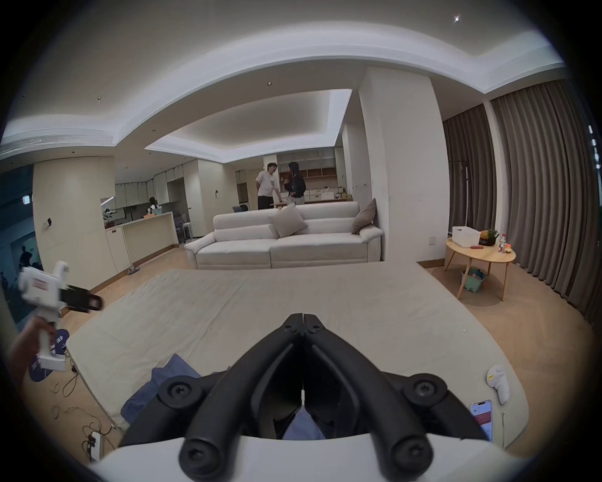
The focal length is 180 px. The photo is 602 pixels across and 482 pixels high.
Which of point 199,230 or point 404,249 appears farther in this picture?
point 199,230

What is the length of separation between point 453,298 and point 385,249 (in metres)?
1.299

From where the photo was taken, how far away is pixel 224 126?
315.2cm

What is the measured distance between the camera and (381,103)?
52.60 inches

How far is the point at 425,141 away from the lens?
4.525ft

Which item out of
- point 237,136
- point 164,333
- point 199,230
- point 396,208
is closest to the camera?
point 164,333

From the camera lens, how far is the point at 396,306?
0.630 m

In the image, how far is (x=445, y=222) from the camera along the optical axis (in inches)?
62.51

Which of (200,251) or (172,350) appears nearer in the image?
(172,350)

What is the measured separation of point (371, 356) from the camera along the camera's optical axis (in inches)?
16.82

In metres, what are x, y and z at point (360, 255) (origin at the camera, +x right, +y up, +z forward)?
(0.676, -0.158, 1.935)

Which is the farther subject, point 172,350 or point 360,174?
point 360,174

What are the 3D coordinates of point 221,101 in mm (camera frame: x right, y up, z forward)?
(-1054, 1855, 1734)

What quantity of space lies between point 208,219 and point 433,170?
5.442 meters

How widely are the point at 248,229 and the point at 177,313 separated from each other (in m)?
2.034

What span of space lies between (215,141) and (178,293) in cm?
461.5

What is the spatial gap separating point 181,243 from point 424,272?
5.581m

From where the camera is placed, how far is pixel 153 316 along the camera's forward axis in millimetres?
648

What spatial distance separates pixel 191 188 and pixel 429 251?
5.767 meters

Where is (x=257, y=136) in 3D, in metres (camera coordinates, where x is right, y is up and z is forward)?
(-1.171, 2.873, 4.253)

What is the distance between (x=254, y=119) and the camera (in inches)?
122.64

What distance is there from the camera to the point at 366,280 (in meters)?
0.871

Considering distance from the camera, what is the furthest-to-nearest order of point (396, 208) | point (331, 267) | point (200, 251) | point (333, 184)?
point (333, 184)
point (200, 251)
point (396, 208)
point (331, 267)
